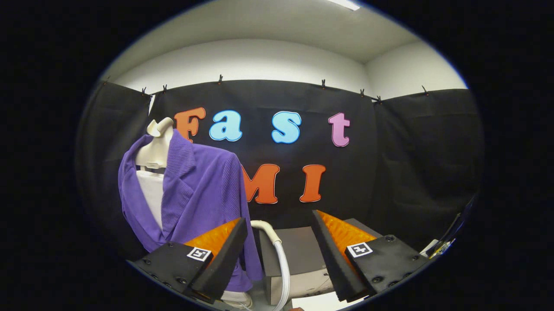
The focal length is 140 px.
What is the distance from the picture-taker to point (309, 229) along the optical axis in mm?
603

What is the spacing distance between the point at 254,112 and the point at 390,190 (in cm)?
129.1

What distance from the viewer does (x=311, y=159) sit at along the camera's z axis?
0.969 m

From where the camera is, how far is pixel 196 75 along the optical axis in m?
1.095

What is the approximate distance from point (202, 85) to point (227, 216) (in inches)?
45.42

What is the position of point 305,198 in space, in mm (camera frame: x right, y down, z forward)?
(179, 305, 977)

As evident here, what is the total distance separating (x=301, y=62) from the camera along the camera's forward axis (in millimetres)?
1330

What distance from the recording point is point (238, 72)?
1195mm

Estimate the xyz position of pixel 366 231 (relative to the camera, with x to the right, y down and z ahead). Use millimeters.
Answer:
(430, 406, 526)

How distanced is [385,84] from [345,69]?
637 mm

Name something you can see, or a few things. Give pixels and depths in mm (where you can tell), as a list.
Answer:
- pale mannequin torso (155,147)
- purple ribbed jacket (201,190): 251 mm
- white steamer hose (283,263)

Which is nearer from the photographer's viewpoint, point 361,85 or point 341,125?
point 341,125

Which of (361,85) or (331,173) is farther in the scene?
(361,85)

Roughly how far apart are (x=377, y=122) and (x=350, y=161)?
0.547m

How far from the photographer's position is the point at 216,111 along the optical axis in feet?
2.861

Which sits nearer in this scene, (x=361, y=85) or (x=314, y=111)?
(x=314, y=111)

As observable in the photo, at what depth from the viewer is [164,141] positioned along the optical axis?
0.256 m

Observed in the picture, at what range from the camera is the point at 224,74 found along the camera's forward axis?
45.84 inches
